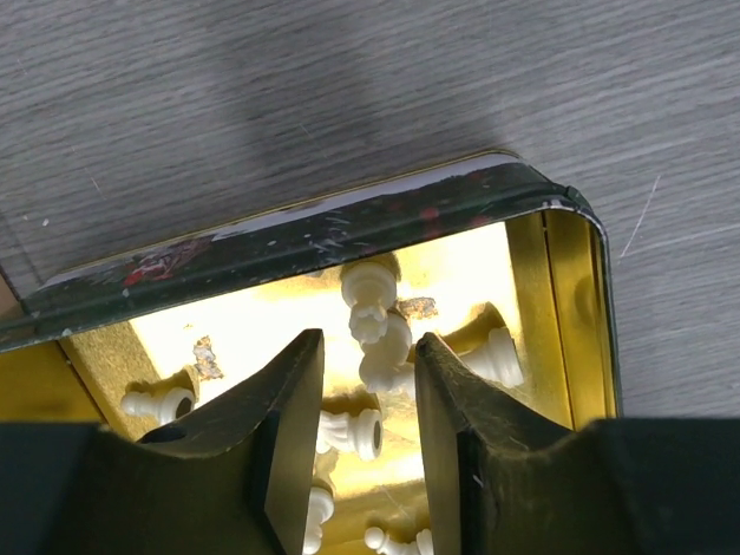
the spot at pixel 176,172 observed depth (centimeters): 15.8
distance the spot at pixel 410,115 to the spot at pixel 184,174 (centimeters): 7.1
depth reading for the spot at pixel 168,291 (centimeters): 12.0
the spot at pixel 401,481/the spot at pixel 184,174 farther from lens: spot at pixel 401,481
viewer distance to the spot at pixel 410,115 (centimeters): 15.1
the spot at pixel 505,240 observed depth (centimeters): 16.2
measured depth of the spot at pixel 467,121 (centimeters): 15.1
spatial distance the spot at pixel 467,121 to the spot at pixel 176,172 (centimeters): 9.0
